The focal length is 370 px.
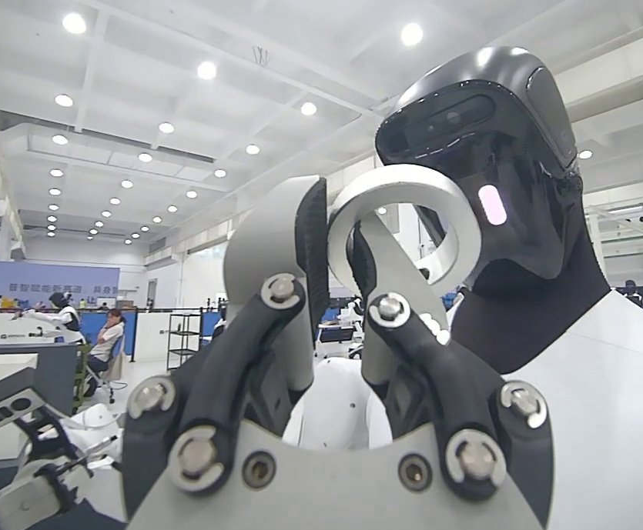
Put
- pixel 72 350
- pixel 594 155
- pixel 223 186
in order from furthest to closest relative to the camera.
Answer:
pixel 223 186, pixel 594 155, pixel 72 350

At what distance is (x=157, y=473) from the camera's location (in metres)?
0.068

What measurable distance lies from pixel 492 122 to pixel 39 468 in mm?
546

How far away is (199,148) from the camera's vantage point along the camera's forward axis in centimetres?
734.5

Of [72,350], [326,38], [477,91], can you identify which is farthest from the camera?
[326,38]

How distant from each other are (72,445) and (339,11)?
5.528 meters

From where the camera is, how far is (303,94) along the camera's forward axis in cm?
591.8

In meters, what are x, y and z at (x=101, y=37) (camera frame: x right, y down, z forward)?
(-3.048, -3.100, 4.673)

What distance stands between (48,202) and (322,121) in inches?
248.68

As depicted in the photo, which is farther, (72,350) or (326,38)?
(326,38)

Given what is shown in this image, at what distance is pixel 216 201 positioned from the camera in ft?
27.880

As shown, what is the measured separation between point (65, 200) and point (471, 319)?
32.179 ft

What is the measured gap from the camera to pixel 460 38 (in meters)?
4.937

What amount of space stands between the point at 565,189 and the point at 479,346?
15.9 centimetres

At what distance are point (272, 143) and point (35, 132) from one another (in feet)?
14.329

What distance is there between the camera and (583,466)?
237mm

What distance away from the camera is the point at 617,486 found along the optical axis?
223 millimetres

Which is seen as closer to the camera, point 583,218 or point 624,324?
point 624,324

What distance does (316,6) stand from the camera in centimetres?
449.5

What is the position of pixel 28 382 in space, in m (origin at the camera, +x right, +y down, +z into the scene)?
(-0.293, 0.118, 0.381)

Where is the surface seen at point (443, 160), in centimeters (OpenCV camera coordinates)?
(11.0, -9.4, 31.9)

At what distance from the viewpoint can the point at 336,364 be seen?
0.519 meters
